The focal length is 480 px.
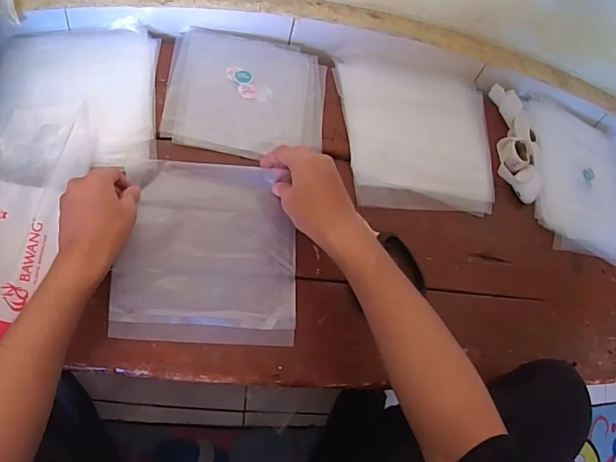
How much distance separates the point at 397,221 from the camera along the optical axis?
1.899ft

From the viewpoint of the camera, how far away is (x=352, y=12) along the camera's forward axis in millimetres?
619

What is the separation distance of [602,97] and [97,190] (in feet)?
2.820

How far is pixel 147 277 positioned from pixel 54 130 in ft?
0.699

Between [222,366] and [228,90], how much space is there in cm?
33.3

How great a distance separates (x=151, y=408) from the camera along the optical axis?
704 mm

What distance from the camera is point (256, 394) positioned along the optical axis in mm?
763

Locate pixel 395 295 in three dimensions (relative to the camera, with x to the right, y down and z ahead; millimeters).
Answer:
(77, 53, 408)

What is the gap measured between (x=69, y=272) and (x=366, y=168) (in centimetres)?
36.0

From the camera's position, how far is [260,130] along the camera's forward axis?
0.569 meters

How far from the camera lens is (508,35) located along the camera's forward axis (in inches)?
26.14

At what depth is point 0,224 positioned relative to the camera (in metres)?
0.438

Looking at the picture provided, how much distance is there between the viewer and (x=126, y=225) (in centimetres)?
43.7

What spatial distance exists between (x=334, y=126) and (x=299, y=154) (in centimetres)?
12.5

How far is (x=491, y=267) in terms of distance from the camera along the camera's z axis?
60.2cm

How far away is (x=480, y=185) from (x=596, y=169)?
0.960 feet

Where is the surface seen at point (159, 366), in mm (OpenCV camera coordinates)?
(-150, 140, 460)

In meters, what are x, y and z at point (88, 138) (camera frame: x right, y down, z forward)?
(-0.247, -0.114, 0.506)
